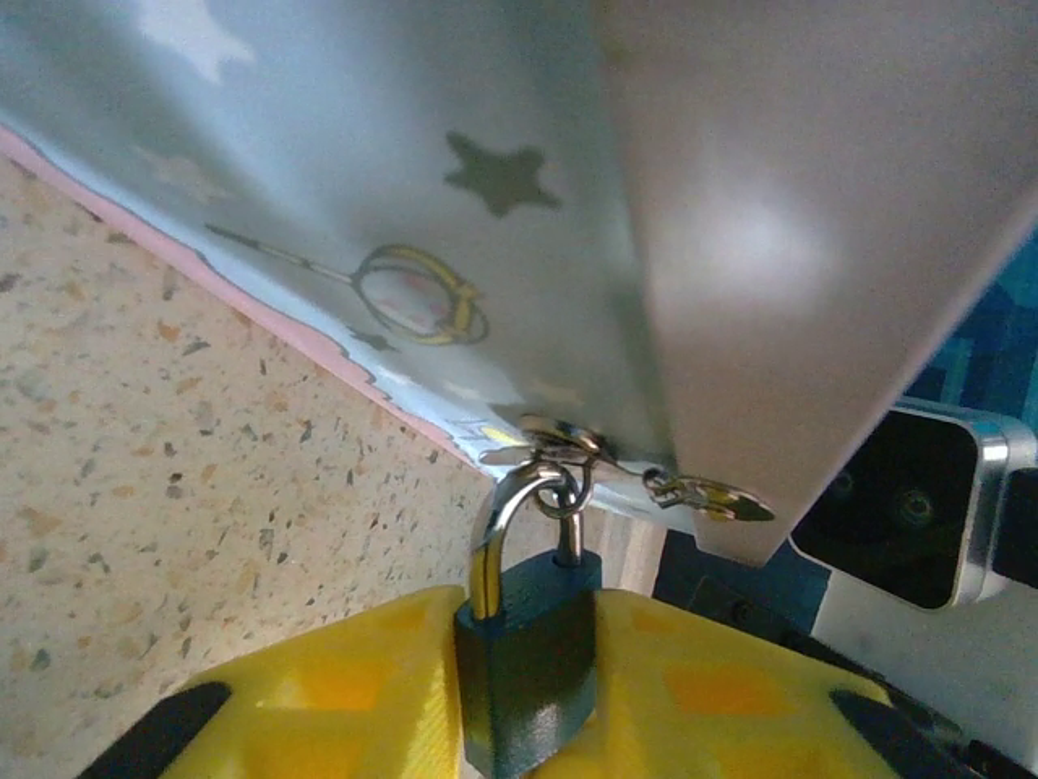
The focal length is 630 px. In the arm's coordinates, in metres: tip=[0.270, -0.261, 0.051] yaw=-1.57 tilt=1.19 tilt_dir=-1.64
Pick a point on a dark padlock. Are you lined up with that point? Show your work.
Dark padlock: pixel (527, 649)
Where the gripper would land, going straight down: (527, 620)
Gap right in the picture: about -0.007 m
Gap up in the picture: about 0.003 m
Picture right, in the arm's axes = (cos(yaw), sin(yaw)) = (cos(-1.57), sin(-1.57)) = (0.001, -1.000)
Picture up, in the arm's axes = (-sin(yaw), cos(yaw)) = (1.000, 0.001)
Move = gap right * picture right + gap up * picture up = -0.007 * (0.001, -1.000) + 0.003 * (1.000, 0.001) = (0.003, 0.007) m
New position = tip + move = (0.270, -0.261) + (0.003, 0.007) = (0.273, -0.254) m
Length of the move = sqrt(0.003^2 + 0.007^2) = 0.008 m
Lined up (within 0.02 m)? 0.008 < 0.02, so yes
